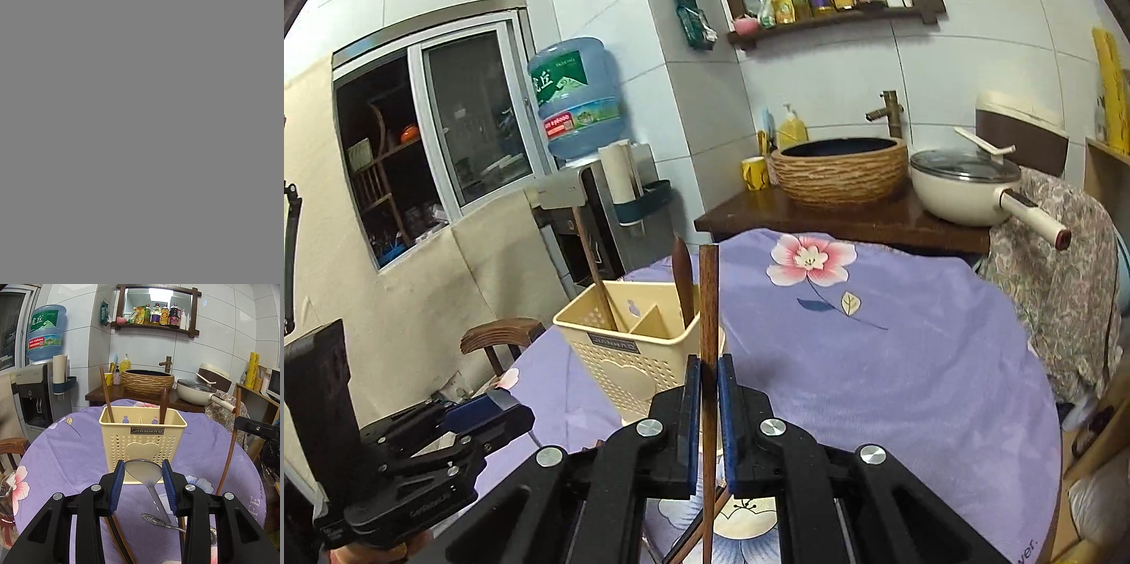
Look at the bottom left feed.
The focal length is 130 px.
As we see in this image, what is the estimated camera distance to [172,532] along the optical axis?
0.174 meters

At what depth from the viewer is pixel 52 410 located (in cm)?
70.5

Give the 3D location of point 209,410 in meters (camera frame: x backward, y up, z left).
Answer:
(-0.784, 0.092, -0.454)

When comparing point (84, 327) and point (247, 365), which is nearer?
point (84, 327)

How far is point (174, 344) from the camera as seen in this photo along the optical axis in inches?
39.24

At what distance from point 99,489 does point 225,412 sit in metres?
0.883

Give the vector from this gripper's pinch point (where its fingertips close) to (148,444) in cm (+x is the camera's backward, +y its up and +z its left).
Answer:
(-9.0, 0.4, -1.0)

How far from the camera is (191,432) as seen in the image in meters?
0.478

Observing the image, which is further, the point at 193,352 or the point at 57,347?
the point at 193,352

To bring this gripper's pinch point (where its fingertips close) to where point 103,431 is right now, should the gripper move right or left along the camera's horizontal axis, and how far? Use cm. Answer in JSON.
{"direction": "left", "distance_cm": 6.1}

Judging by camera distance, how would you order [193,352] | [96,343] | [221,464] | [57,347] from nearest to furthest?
1. [221,464]
2. [57,347]
3. [96,343]
4. [193,352]

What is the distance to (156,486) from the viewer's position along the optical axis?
0.274 meters

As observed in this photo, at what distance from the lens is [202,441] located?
426 mm

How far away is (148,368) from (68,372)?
68.8 cm

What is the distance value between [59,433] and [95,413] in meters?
0.180

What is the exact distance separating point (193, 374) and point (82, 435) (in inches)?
43.15

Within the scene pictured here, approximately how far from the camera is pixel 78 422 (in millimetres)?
472

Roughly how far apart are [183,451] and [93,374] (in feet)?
2.728

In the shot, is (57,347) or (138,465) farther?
(57,347)

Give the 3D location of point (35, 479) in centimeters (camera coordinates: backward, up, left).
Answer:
(-23.1, -13.4, 26.2)

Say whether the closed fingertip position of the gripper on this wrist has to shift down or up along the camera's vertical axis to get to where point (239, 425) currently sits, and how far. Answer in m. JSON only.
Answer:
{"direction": "up", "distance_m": 0.038}

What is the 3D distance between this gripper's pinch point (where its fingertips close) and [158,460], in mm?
126

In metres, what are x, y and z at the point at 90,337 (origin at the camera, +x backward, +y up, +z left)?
(-0.699, 0.582, 0.336)

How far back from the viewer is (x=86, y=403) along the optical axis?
3.030 feet

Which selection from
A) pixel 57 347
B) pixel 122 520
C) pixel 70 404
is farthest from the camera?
pixel 70 404

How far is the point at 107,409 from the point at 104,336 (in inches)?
38.56

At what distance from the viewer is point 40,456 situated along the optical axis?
30.0cm
